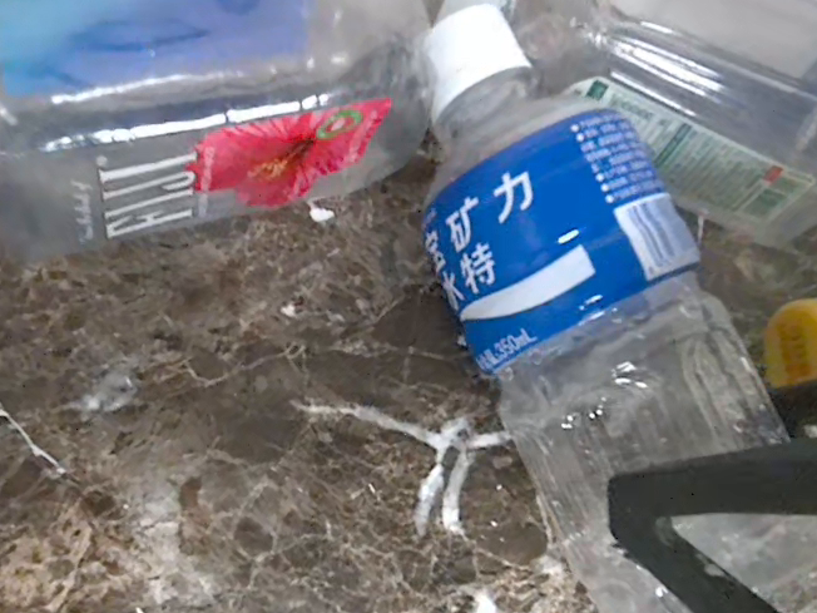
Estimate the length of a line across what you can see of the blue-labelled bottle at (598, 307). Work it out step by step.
Physical span ≈ 6.0 cm
Edges: (477, 364), (698, 261)
Span in the image = √((698 - 477)² + (364 - 261)²) = 244 px
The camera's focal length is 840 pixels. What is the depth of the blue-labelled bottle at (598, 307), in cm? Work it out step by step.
Depth = focal length · physical span / span in the image = 840 · 6.0 / 244 = 20.7 cm
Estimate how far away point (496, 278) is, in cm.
21.4
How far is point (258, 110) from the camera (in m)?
0.201
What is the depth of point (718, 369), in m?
0.207
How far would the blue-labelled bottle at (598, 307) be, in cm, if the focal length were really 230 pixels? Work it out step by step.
Depth = focal length · physical span / span in the image = 230 · 6.0 / 244 = 5.7 cm
